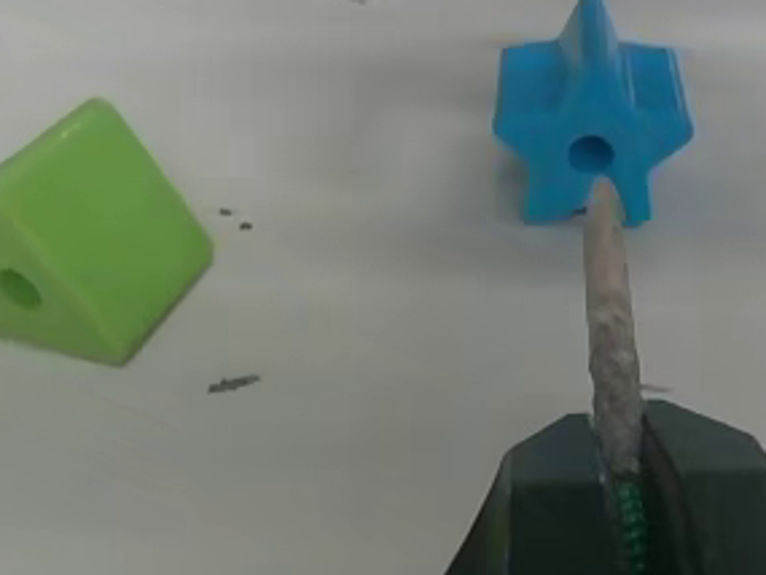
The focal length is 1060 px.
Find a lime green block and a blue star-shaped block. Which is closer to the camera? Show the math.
Lime green block: pixel (79, 240), depth: about 15.3 cm
Blue star-shaped block: pixel (592, 106), depth: about 17.4 cm
Compare the depths: 15.3 < 17.4
Closer to the camera: lime green block
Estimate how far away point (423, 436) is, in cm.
14.9
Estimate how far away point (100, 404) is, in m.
0.15
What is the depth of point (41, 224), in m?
0.15
